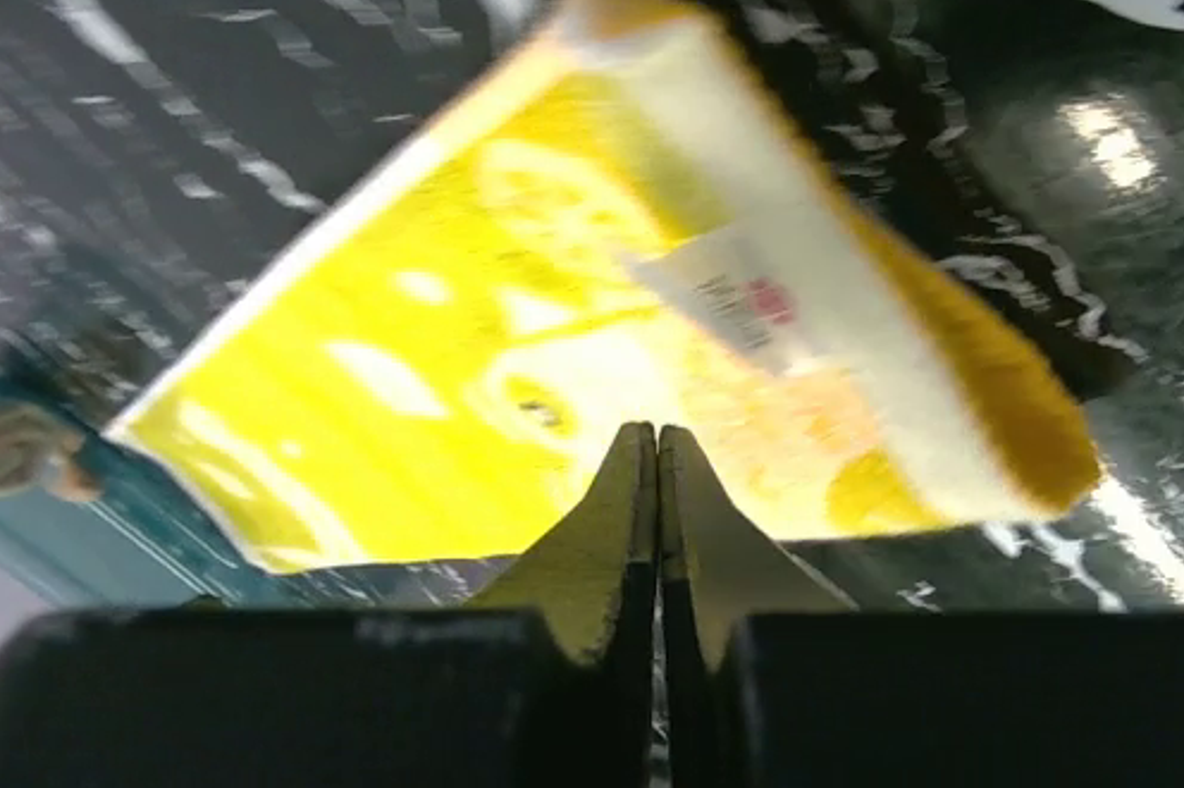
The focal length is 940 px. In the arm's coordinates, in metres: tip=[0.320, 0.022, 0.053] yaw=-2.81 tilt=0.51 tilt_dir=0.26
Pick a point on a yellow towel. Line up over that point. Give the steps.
Yellow towel: at (607, 244)
Going straight down, the gripper lands at: (725, 341)
Offset right in the picture ≈ -0.027 m
Offset up in the picture ≈ 0.006 m
Picture right, in the arm's axes = (cos(yaw), sin(yaw)) = (cos(-2.81), sin(-2.81)) = (-0.946, -0.326)
Picture up, in the arm's axes = (-sin(yaw), cos(yaw)) = (0.326, -0.946)
Move = offset right × picture right + offset up × picture up = -0.027 × (-0.946, -0.326) + 0.006 × (0.326, -0.946) = (0.027, 0.003) m
Target = tip + move = (0.320, 0.022) + (0.027, 0.003) = (0.347, 0.025) m
Length of the move = √(0.027² + 0.003²) = 0.027 m
Lined up before moving (within 0.02 m)? 0.027 ≥ 0.02, so no
